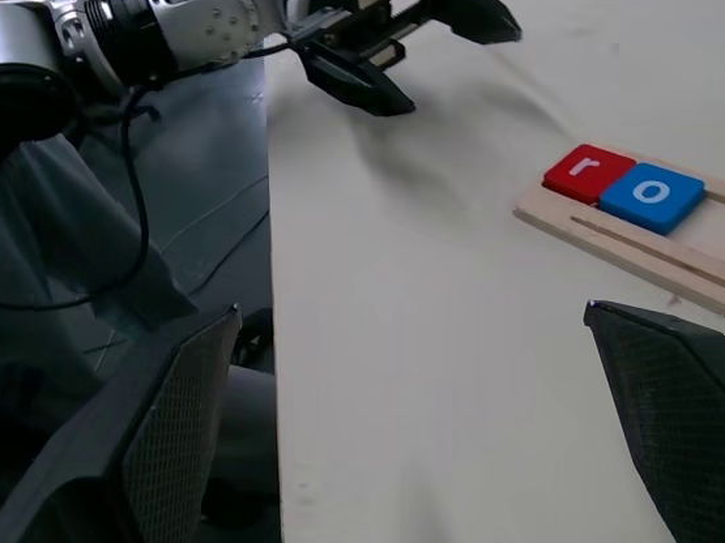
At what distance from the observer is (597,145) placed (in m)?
0.270

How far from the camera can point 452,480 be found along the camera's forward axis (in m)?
0.179

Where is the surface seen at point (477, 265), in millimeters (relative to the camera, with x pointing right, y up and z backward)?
(54, 3, -241)

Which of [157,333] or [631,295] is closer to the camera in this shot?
[157,333]

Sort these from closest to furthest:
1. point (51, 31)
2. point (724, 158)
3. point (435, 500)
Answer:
point (435, 500) → point (724, 158) → point (51, 31)

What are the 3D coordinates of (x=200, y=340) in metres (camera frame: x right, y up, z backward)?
(-0.026, -0.011, -0.082)

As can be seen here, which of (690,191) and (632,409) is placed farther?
(690,191)

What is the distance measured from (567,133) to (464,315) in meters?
0.130

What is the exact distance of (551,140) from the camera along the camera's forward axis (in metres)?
0.283

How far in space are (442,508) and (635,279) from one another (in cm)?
12.0

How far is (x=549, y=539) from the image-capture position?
6.25 inches

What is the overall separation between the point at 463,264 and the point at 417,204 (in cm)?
5.3

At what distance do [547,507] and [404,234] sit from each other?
0.147 m

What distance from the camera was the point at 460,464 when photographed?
0.182m

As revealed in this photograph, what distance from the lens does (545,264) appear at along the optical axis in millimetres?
230

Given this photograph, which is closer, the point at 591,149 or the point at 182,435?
the point at 182,435

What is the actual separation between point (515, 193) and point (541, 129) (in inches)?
2.11

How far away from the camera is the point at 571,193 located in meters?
0.243

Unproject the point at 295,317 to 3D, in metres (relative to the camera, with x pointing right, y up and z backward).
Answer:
(-0.033, -0.023, -0.256)

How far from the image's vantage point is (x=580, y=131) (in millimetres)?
280

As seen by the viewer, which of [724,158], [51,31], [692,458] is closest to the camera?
[692,458]

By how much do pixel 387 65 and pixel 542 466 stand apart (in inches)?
9.49

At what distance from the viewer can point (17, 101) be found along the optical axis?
31.1cm
